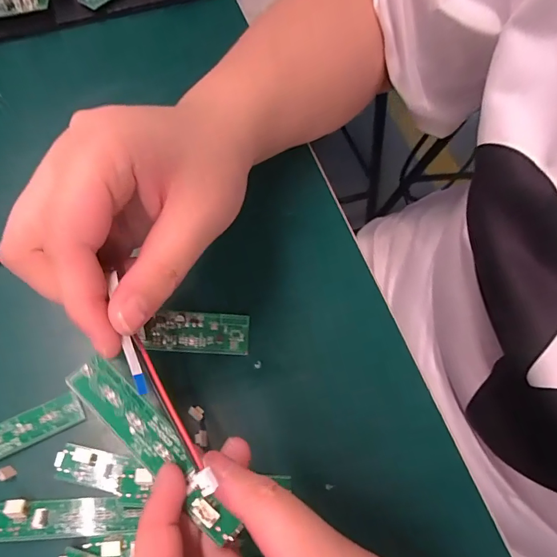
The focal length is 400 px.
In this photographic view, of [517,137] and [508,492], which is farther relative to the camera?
[508,492]

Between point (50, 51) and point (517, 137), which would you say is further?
point (50, 51)

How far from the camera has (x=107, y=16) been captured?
343 millimetres

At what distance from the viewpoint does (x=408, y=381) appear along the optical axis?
0.233 m

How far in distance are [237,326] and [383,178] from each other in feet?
3.043

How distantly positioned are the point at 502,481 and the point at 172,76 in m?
0.392

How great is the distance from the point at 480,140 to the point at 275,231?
0.117m

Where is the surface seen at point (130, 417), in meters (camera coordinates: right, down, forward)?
(-0.056, 0.053, 0.141)

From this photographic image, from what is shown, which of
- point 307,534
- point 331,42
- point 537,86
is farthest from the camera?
point 331,42

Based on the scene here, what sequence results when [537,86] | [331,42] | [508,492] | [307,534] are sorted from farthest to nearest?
[508,492] → [331,42] → [537,86] → [307,534]

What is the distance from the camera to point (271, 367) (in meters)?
0.222

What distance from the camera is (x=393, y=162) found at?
106.0 centimetres

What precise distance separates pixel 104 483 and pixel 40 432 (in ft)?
0.145

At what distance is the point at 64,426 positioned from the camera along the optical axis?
18.8cm

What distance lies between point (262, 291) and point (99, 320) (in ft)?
0.440

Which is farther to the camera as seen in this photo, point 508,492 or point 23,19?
point 23,19

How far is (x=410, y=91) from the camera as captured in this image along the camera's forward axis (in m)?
0.303

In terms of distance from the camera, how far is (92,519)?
16.7cm

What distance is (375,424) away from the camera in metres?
0.219

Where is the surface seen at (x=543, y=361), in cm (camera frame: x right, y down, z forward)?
(11.8, 4.1, 20.1)

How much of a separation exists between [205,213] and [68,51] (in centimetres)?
27.1

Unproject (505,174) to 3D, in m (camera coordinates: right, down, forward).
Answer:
(0.106, -0.047, 0.223)

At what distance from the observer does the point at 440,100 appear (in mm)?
310
